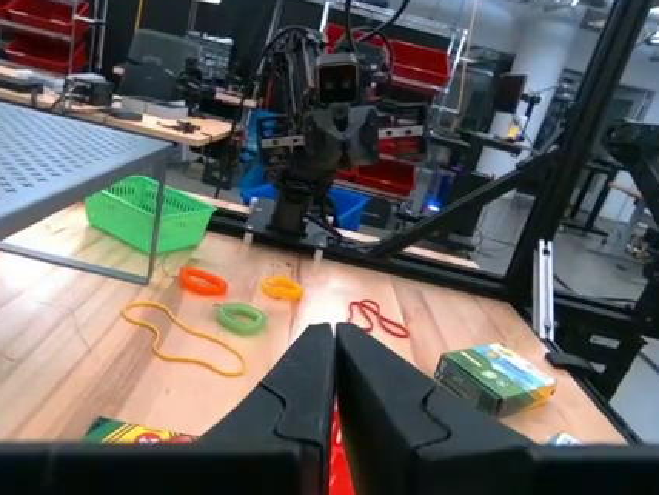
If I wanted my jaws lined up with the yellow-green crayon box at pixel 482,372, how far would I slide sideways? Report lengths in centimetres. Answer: My estimate is 17.2 centimetres right.
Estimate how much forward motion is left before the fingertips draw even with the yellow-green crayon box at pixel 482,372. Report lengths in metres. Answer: 0.315 metres more.
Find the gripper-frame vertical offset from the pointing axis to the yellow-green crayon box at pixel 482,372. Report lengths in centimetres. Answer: It's 20.6 centimetres down.
